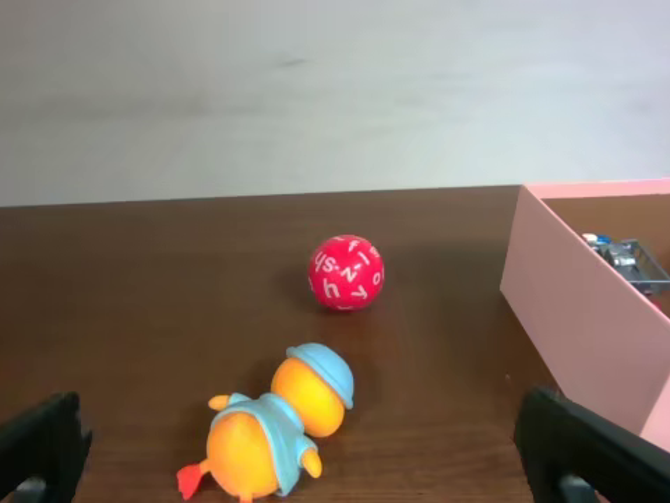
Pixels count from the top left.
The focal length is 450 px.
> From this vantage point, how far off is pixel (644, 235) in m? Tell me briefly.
Approximately 0.394 meters.
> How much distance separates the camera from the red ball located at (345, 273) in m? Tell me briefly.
Somewhere near 0.371 meters.
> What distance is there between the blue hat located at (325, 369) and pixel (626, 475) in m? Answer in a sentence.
That's roughly 0.222 meters.
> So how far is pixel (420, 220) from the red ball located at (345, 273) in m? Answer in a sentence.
It's about 0.221 meters.
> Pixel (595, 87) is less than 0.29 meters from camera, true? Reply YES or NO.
NO
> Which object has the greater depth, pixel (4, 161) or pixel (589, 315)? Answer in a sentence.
Pixel (4, 161) is the more distant one.
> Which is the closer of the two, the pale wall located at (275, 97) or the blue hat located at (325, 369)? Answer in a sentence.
The blue hat is the nearer one.
